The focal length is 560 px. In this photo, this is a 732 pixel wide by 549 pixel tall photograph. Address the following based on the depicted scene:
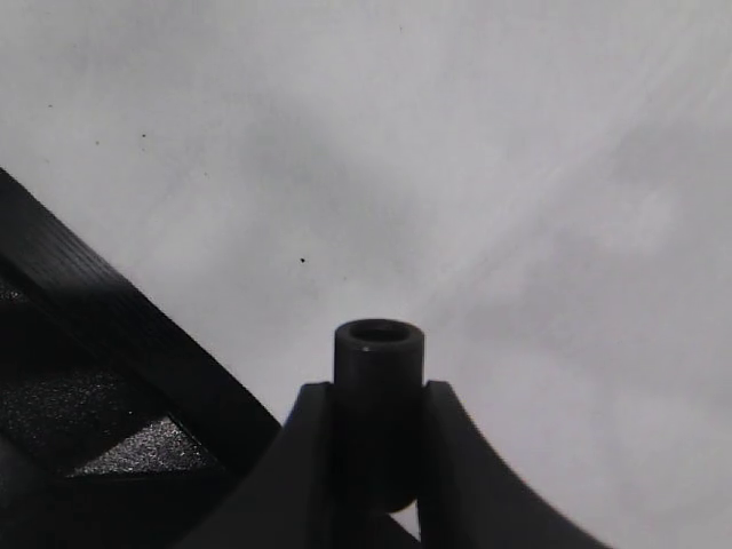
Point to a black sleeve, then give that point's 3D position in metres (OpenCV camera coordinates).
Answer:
(380, 350), at (0.002, 0.019, 0.105)

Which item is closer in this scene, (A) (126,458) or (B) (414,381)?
(B) (414,381)

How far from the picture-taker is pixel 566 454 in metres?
0.29

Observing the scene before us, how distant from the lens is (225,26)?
27.7 centimetres

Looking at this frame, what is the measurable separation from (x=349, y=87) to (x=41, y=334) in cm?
19.9

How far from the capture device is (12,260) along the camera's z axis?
28.7 cm

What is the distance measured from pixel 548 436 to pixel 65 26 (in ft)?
1.04

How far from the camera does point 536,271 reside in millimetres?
281

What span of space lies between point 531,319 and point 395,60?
14.5 cm

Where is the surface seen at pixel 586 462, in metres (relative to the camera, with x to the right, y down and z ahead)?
(0.109, 0.108, 0.288)

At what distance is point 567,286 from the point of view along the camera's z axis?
0.28 metres

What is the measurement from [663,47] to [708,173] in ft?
0.21

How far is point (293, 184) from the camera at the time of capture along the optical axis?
28.2 centimetres

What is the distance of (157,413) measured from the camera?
10.79 inches

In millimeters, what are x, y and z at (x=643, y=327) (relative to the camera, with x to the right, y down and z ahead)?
(135, 38, 281)

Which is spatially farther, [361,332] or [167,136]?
[167,136]

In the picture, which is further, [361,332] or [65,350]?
[65,350]

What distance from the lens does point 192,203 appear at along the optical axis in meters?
0.28
